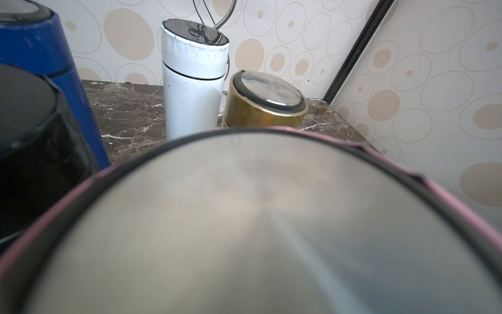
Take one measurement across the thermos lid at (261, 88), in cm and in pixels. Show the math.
Actual span ≈ 5.5 cm
Opposite edges: (235, 78), (305, 105)
Span in pixels = √((305 - 235)² + (105 - 78)²) = 75 px
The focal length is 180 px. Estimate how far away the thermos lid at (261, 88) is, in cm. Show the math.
Distance from the camera = focal length · actual span / span in pixels = 180 · 5.5 / 75 = 13.2 cm
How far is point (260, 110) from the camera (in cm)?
11.4
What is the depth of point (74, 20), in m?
0.38
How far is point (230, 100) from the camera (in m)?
0.13
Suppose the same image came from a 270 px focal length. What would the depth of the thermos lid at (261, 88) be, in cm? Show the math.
Distance from the camera = focal length · actual span / span in pixels = 270 · 5.5 / 75 = 19.8 cm
